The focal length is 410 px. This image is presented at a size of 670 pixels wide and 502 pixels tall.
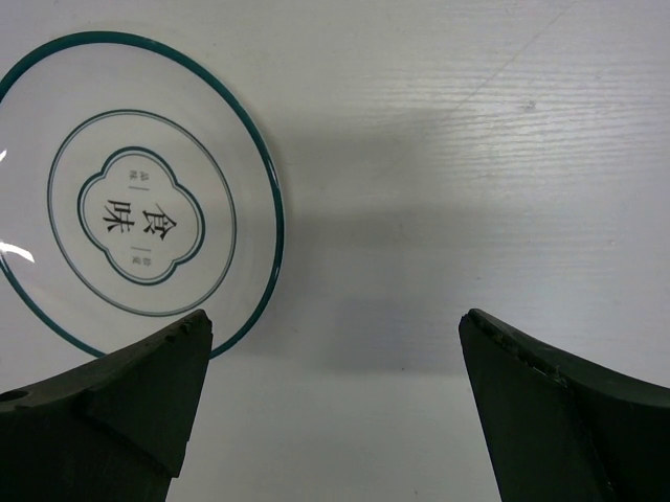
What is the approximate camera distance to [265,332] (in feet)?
0.779

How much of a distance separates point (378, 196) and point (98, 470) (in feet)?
0.527

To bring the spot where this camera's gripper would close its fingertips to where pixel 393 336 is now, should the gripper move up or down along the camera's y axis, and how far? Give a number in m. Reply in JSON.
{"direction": "down", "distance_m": 0.022}

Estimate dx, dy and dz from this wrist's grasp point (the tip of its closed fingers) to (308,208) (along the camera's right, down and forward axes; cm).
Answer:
(-1.5, -4.7, 6.6)

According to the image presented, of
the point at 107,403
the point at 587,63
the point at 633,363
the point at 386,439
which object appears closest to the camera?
the point at 107,403

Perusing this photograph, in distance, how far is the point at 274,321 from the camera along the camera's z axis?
23.5 cm

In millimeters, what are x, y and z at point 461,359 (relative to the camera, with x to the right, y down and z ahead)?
(65, 57, 222)

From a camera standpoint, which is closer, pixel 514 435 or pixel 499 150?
pixel 514 435

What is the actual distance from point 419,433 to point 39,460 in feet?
0.691

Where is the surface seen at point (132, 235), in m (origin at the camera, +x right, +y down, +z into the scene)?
(-0.120, -0.010, 0.236)

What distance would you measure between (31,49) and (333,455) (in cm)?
28.5

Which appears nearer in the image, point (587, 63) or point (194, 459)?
point (587, 63)

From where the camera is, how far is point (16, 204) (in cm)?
24.5

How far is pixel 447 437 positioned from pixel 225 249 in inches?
6.53

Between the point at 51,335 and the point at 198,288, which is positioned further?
the point at 51,335

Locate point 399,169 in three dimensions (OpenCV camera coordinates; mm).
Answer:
(29, -41, 202)

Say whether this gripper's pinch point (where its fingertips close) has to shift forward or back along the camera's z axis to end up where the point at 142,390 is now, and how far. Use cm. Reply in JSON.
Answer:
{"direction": "back", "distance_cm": 5.2}

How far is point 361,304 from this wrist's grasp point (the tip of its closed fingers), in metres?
0.076

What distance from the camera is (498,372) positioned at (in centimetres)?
11.3

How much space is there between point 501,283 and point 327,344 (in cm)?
10.0

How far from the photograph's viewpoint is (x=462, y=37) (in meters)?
0.183

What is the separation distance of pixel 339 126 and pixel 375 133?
0.70 inches

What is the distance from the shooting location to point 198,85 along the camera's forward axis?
0.208 m

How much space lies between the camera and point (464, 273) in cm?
21.0

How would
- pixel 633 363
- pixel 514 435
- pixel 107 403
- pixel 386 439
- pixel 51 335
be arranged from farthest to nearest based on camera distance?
pixel 51 335 > pixel 386 439 > pixel 633 363 > pixel 514 435 > pixel 107 403

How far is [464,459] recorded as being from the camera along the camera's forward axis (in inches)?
9.34

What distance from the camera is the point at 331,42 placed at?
192mm
